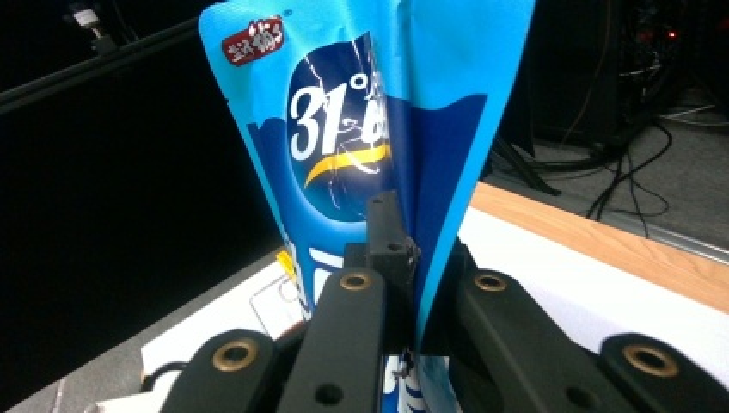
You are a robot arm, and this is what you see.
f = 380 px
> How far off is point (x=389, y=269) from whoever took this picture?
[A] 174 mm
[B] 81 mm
B
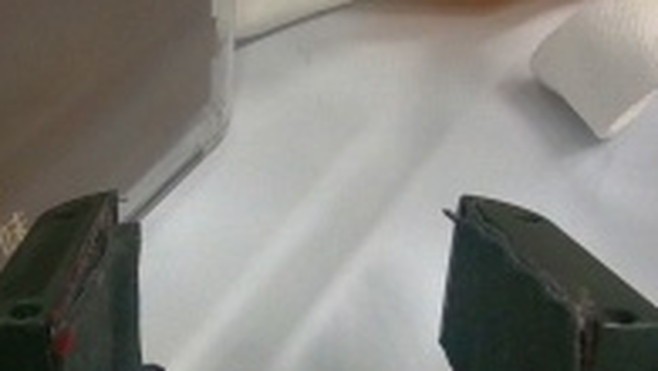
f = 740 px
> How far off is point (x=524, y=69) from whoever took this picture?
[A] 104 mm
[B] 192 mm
B
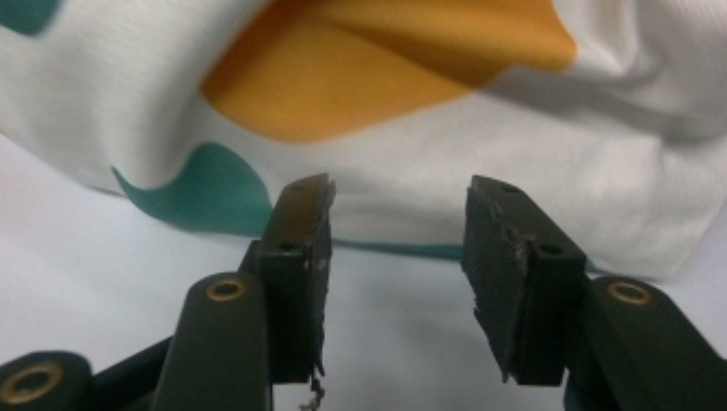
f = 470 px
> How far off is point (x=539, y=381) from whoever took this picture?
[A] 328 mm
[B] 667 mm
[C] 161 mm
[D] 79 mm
D
